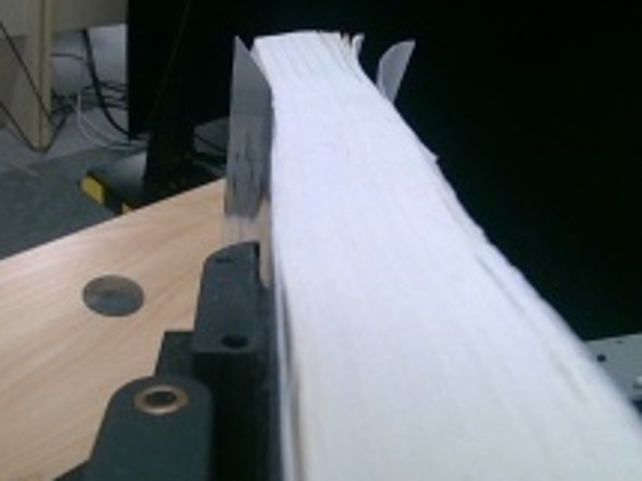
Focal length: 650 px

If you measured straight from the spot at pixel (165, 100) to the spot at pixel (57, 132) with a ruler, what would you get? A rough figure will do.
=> Approximately 0.5 metres.
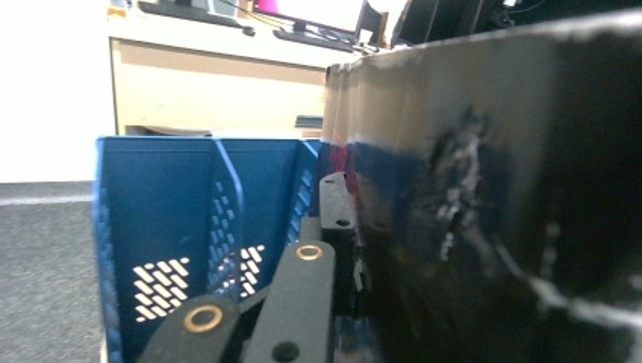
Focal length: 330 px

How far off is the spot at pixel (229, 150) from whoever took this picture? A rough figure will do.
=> Approximately 0.3 metres.
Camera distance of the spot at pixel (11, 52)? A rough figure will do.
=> Approximately 1.1 metres.
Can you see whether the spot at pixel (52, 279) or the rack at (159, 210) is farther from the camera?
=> The spot at pixel (52, 279).
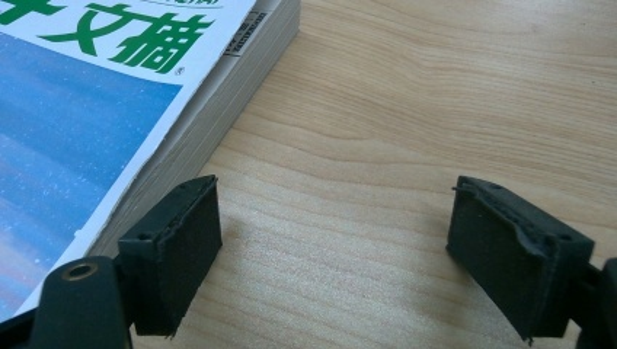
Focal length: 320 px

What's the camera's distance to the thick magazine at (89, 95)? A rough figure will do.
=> Approximately 0.1 metres.
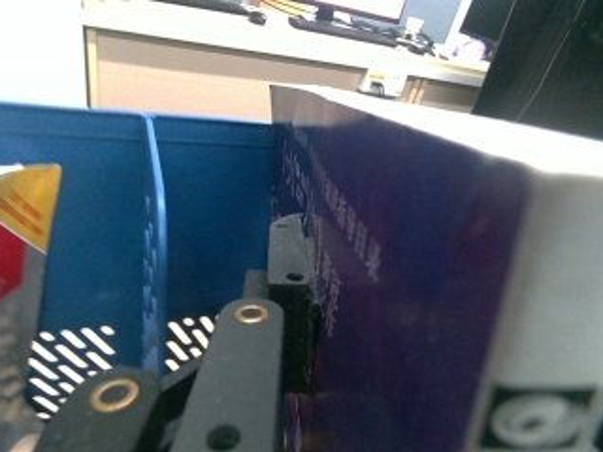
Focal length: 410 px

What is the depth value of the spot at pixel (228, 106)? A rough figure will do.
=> Approximately 1.4 metres.
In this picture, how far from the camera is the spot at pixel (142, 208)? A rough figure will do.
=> Approximately 0.2 metres.
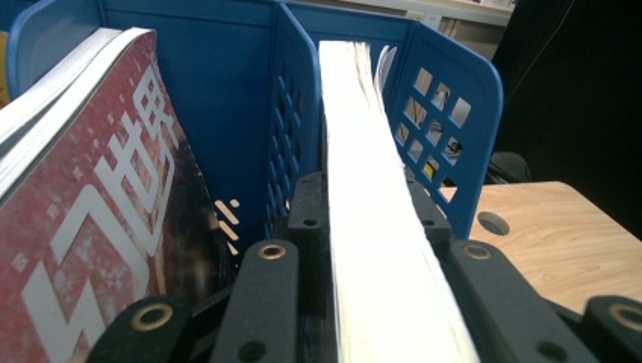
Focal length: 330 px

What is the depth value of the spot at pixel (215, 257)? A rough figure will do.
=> Approximately 0.2 metres.
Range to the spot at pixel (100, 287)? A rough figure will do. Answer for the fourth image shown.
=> Approximately 0.2 metres.
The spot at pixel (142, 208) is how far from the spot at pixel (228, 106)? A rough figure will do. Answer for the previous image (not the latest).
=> Approximately 1.3 metres.
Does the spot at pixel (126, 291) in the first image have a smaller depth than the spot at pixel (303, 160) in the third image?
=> No.
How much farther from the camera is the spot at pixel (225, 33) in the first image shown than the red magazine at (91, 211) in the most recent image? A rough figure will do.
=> 1.5 metres.
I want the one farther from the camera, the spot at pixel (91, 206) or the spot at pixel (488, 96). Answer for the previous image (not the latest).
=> The spot at pixel (488, 96).
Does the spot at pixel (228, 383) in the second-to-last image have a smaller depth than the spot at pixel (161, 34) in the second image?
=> Yes.
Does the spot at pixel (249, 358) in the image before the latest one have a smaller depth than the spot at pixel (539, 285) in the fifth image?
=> Yes.
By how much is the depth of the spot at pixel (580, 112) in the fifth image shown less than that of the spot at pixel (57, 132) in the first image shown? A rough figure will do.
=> 0.5 metres.
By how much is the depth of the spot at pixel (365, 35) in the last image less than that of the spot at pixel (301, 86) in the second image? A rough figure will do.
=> 1.4 metres.
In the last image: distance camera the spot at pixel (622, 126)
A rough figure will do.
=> Approximately 1.2 metres.
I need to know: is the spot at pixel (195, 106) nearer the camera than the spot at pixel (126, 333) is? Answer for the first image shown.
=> No.
